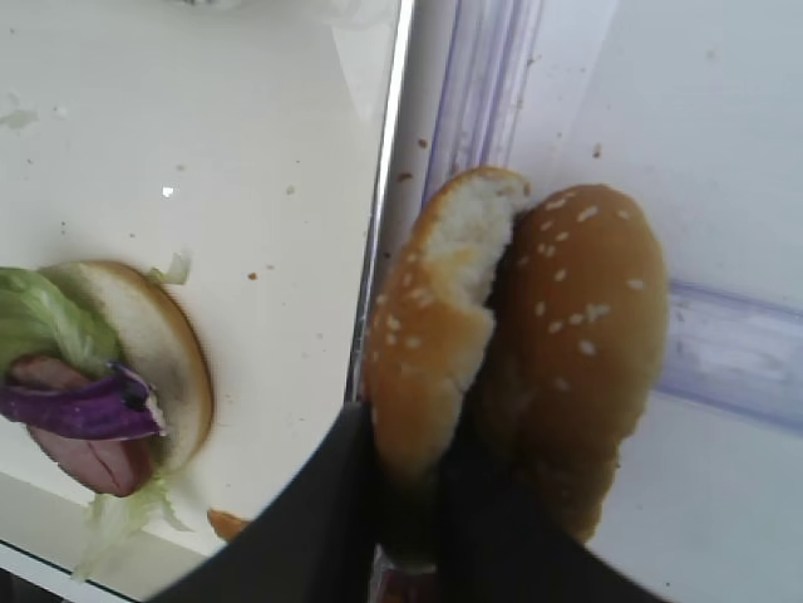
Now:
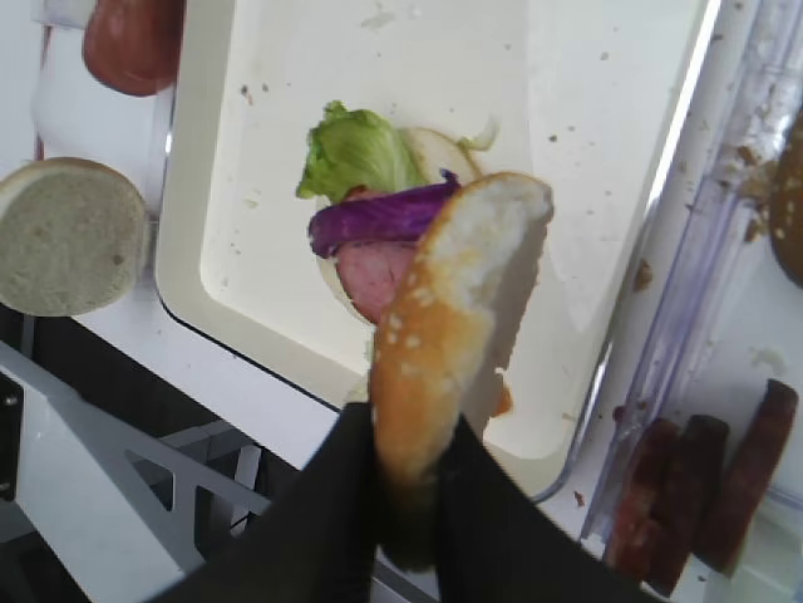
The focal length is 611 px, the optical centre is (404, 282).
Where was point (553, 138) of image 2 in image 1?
[253, 276]
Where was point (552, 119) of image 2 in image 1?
[246, 255]
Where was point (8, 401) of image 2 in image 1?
out of view
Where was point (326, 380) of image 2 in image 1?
[61, 532]
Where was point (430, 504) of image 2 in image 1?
on the gripper
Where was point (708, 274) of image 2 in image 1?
hidden
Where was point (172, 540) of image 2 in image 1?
out of view
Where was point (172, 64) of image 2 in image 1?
out of view
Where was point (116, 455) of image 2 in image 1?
out of view
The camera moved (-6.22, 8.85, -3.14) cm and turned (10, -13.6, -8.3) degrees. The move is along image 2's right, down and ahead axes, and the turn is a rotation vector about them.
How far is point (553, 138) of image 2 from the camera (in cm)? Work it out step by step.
In image 1: (253, 276)
Lens distortion: small
With the camera's turn undone = (253, 276) rotated by (-10, 13.6, 8.3) degrees = (395, 371)
Parallax in y = 371 - 138 = 233 px
Pixels from centre = 371 - 282 = 89 px
Depth = (focal length · move down - pixels from centre · move ahead) / parallax = (611 · 8.85 - 89 · (-3.14)) / 233 = (5407.35 - (-279.46)) / 233 = 5686.81 / 233 = 24.4 cm
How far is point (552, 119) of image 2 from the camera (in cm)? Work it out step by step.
In image 1: (246, 255)
Lens distortion: small
With the camera's turn undone = (246, 255) rotated by (-10, 13.6, 8.3) degrees = (392, 350)
Parallax in y = 350 - 119 = 231 px
Pixels from centre = 350 - 282 = 68 px
Depth = (focal length · move down - pixels from centre · move ahead) / parallax = (611 · 8.85 - 68 · (-3.14)) / 231 = (5407.35 - (-213.52)) / 231 = 5620.87 / 231 = 24.3 cm
